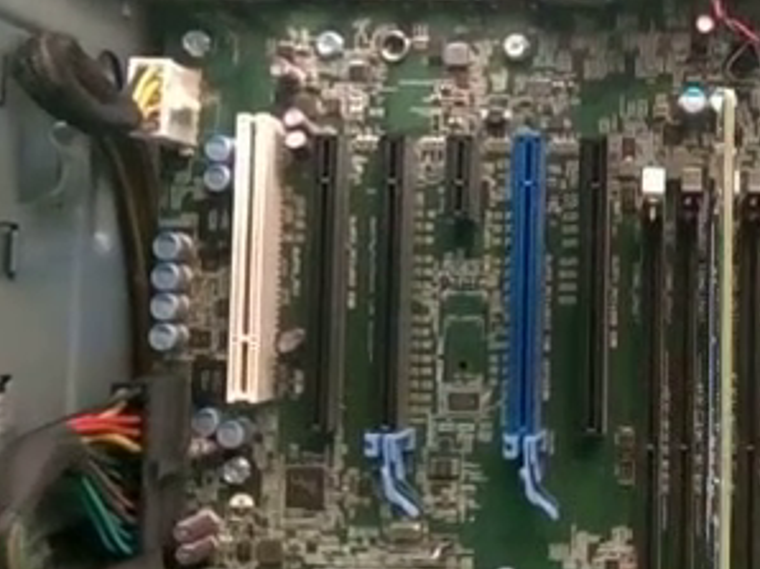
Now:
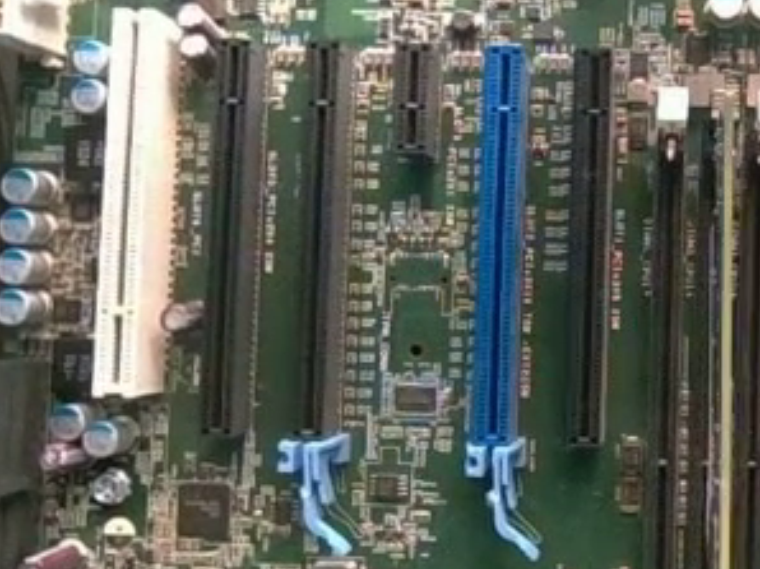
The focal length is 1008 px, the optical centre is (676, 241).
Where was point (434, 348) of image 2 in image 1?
[477, 363]
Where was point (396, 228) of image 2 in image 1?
[447, 273]
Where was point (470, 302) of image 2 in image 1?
[504, 328]
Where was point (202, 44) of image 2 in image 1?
[302, 138]
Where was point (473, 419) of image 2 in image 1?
[508, 416]
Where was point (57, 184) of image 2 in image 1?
[192, 243]
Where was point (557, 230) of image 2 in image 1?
[568, 273]
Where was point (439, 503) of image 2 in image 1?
[483, 480]
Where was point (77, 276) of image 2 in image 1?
[208, 313]
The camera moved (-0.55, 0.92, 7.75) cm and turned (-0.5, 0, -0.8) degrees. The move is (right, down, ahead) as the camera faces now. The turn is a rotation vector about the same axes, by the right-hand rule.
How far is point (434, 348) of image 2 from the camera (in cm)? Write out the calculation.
Match in image 1: (477, 363)
Lens distortion: small
Without the rotation = (477, 363) rotated by (0.5, 0, 0.8) degrees = (476, 351)
Disparity in x = 476 - 434 = 42 px
Pixels from centre = 476 - 676 = -200 px
Depth = (focal length * move right - pixels from centre * move ahead) / disparity = (1008 * (-0.55) - (-200) * 7.75) / 42 = (-554.4 - (-1550)) / 42 = 995.6 / 42 = 23.7 cm
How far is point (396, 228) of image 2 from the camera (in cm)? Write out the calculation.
Match in image 1: (447, 273)
Lens distortion: small
Without the rotation = (447, 273) rotated by (0.5, 0, 0.8) degrees = (447, 261)
Disparity in x = 447 - 396 = 51 px
Pixels from centre = 447 - 676 = -229 px
Depth = (focal length * move right - pixels from centre * move ahead) / disparity = (1008 * (-0.55) - (-229) * 7.75) / 51 = (-554.4 - (-1774.75)) / 51 = 1220.35 / 51 = 23.9 cm
